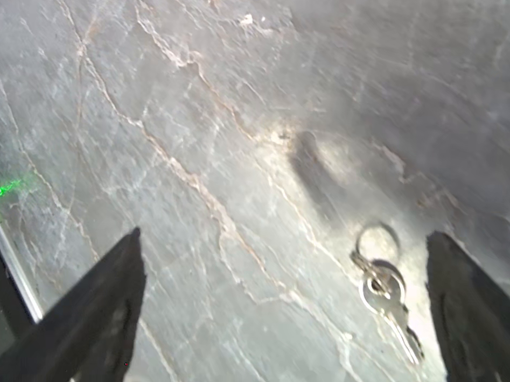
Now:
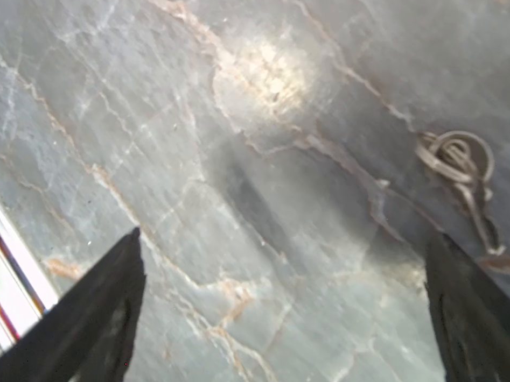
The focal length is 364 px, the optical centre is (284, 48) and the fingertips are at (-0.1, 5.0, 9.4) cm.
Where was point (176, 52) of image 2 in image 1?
[192, 213]
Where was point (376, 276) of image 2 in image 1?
out of view
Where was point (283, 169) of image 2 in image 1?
[273, 317]
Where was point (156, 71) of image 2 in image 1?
[176, 226]
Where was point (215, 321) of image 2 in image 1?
out of view
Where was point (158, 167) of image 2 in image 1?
[177, 304]
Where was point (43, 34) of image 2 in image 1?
[92, 186]
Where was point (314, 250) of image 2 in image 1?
out of view
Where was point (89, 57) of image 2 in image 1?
[126, 208]
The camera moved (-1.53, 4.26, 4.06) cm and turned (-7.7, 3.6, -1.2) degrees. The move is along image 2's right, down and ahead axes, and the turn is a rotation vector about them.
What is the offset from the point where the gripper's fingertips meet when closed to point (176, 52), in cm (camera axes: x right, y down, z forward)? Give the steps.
Match in image 1: (192, 213)
Lens distortion: small, but non-square pixels can throw off triangulation
Estimated depth ≈ 11.9 cm
Right of the camera = (x - centre x) * depth / focal length = (176 - 284) * 11.9 / 364 = -3.5 cm
Down from the camera = (y - centre y) * depth / focal length = (52 - 48) * 11.9 / 364 = 0.1 cm
Offset = (right, down, depth) - fingertips = (-3.5, 0.1, 11.9) - (-0.1, 5.0, 9.4) = (-3.4, -4.9, 2.5) cm
Between the fingers? no
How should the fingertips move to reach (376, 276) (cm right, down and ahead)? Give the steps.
Match in image 1: out of view, so can't triangulate
Estimated depth ≈ 10.4 cm
Right of the camera ≈ 2.6 cm
Down from the camera ≈ 6.1 cm
Offset = (right, down, depth) - fingertips = (2.6, 6.1, 10.4) - (-0.1, 5.0, 9.4) = (2.7, 1.1, 1.0) cm
Between the fingers? maybe
